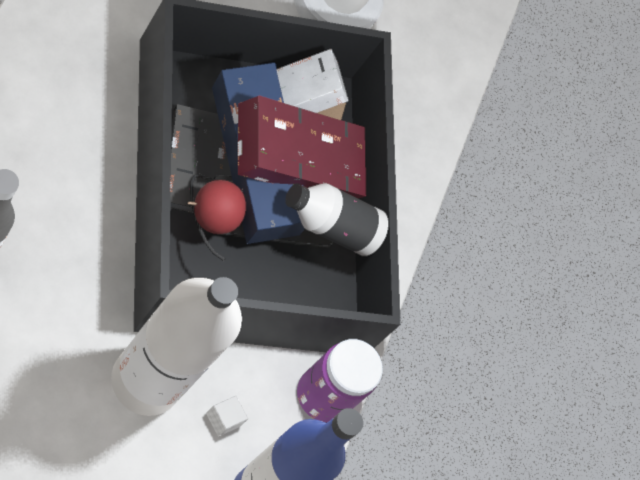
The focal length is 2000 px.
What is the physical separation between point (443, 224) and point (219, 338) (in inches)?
50.94

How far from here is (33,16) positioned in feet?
8.316

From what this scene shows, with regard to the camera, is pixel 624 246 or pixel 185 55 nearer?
pixel 185 55

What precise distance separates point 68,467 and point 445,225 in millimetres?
1243

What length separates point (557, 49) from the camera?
3.649 metres

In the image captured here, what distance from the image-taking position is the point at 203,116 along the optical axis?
8.343 ft

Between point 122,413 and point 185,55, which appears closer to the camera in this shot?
point 122,413

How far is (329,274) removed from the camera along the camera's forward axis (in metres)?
2.539

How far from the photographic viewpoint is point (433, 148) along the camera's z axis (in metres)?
2.669

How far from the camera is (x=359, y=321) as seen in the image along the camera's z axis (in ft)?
7.873

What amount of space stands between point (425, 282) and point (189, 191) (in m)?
0.946

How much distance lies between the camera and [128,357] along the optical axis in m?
2.318

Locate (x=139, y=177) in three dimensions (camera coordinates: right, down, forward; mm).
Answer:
(-224, -78, 2486)

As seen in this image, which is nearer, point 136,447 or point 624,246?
point 136,447

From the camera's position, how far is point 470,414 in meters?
3.304

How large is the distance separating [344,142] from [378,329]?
24.1cm

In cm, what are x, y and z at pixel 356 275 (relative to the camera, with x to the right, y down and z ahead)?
(4.6, 4.5, 255.1)

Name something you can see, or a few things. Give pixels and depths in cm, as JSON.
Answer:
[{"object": "bottle", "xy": [177, 345], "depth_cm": 218.7}, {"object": "block", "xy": [227, 416], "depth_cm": 238.5}]
